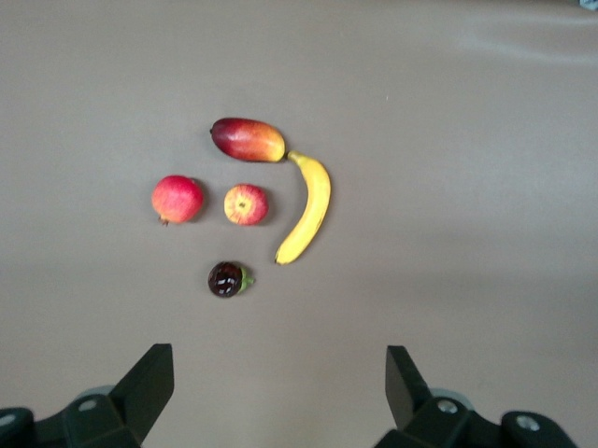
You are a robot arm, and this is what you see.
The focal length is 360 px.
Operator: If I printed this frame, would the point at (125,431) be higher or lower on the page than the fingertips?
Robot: Lower
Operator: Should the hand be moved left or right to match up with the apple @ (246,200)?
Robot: Left
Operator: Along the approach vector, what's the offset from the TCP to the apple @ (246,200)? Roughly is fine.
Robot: Approx. 0.41 metres
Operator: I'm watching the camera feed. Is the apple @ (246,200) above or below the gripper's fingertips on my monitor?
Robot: Above
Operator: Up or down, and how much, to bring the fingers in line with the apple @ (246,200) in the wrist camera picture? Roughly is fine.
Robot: 0.07 metres up
